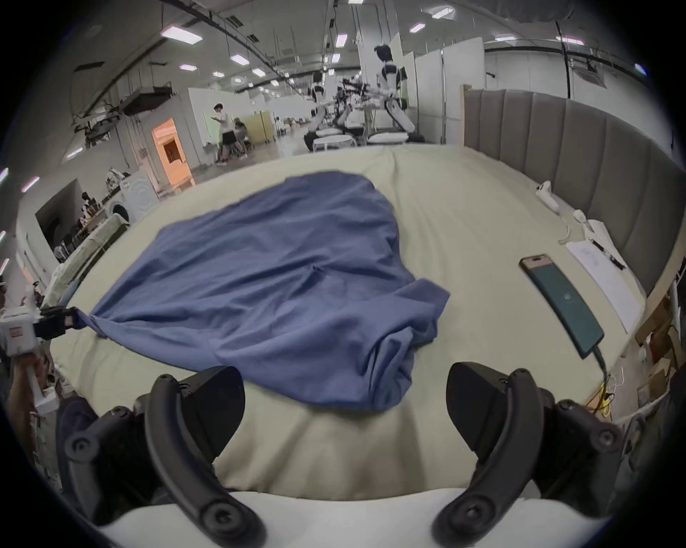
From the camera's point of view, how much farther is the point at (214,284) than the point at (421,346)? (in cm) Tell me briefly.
Just about 7.3 cm.
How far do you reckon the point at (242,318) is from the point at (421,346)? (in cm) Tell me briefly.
Roughly 18.5 cm.
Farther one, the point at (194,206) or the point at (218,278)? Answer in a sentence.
The point at (194,206) lies farther out.
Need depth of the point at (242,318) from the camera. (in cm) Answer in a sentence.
That's 20.3 cm.
